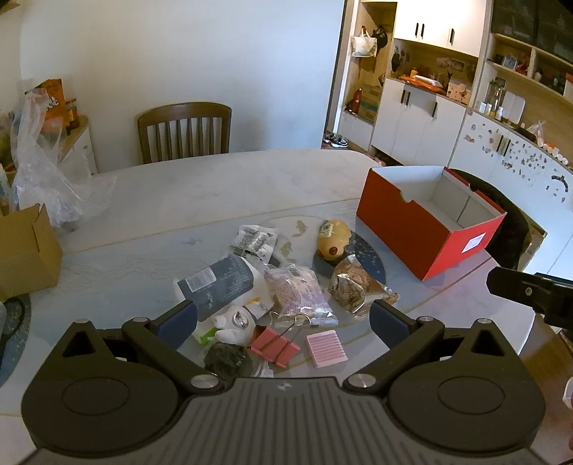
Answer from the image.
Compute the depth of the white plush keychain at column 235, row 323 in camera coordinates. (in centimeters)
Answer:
29.8 centimeters
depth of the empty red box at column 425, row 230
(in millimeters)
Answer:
394 millimeters
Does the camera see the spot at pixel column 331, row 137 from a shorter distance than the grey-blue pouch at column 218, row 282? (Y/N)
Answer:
N
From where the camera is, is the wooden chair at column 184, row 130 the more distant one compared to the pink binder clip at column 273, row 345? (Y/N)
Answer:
Y
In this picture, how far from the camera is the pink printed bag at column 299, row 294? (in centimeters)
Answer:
32.0 centimeters
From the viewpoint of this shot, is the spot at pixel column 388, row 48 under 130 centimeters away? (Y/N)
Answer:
N
